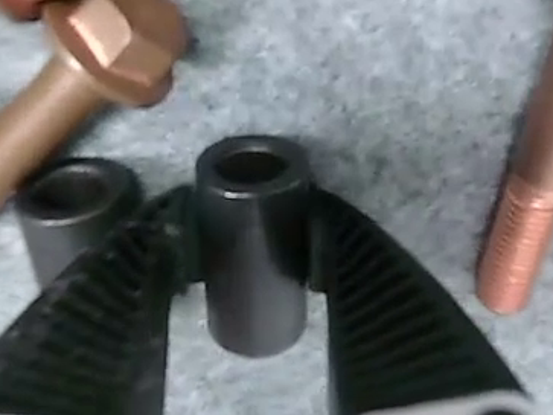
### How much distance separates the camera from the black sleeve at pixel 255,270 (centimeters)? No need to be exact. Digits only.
11

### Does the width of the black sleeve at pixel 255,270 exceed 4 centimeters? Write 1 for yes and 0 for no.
0

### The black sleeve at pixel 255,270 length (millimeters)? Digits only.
37

